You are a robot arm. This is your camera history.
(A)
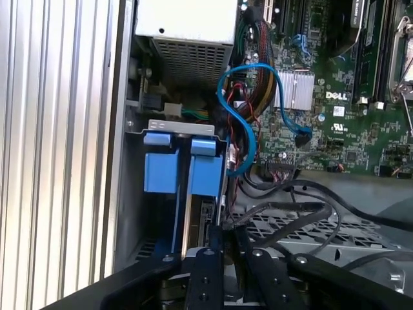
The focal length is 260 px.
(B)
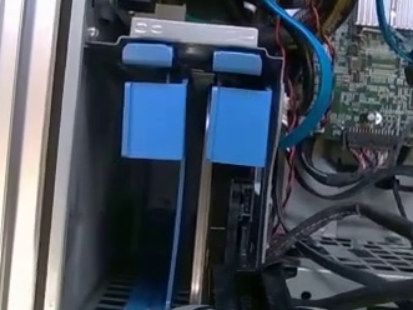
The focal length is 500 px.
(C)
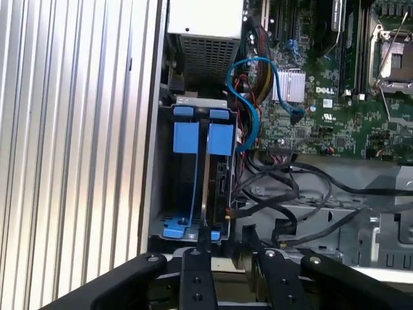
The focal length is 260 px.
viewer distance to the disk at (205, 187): 22.6 centimetres
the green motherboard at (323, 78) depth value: 36.0 centimetres
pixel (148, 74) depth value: 37.5 centimetres
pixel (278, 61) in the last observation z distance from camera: 35.7 centimetres
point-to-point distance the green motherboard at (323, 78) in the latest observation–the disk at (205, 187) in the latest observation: 25.6 centimetres
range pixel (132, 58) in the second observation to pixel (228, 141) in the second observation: 4.3 centimetres
